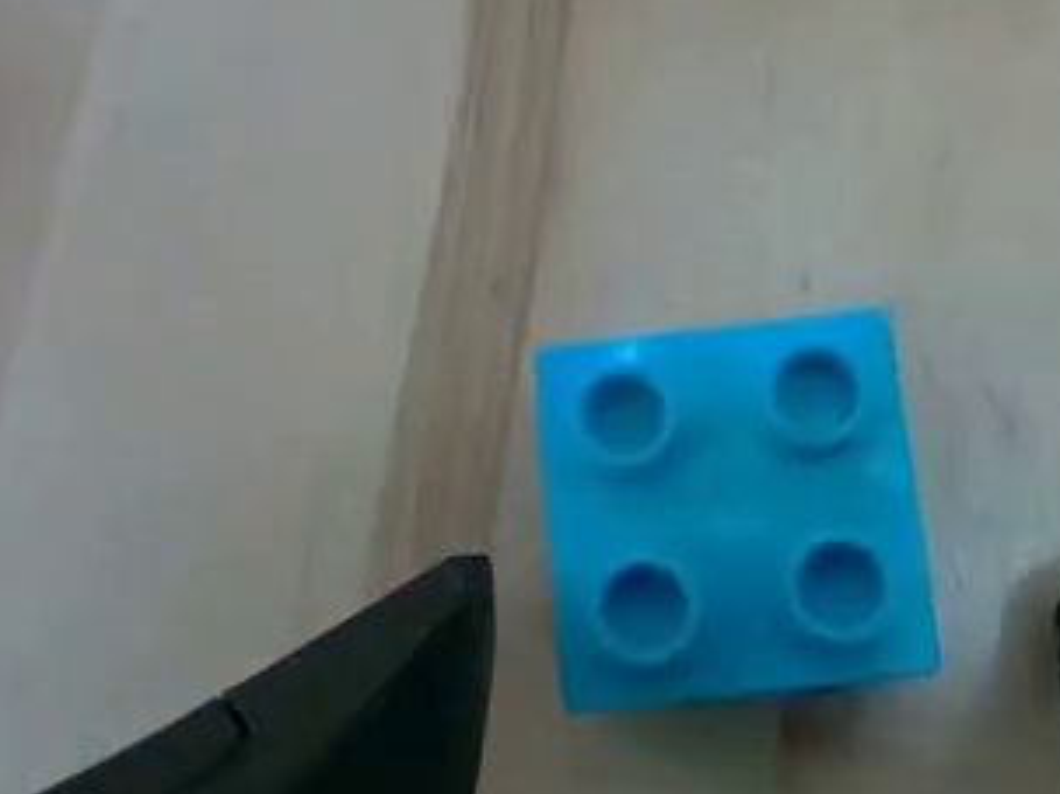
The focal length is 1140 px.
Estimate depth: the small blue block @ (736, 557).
Maybe 9.4cm.
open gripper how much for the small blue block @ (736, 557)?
My estimate is 3.1cm.
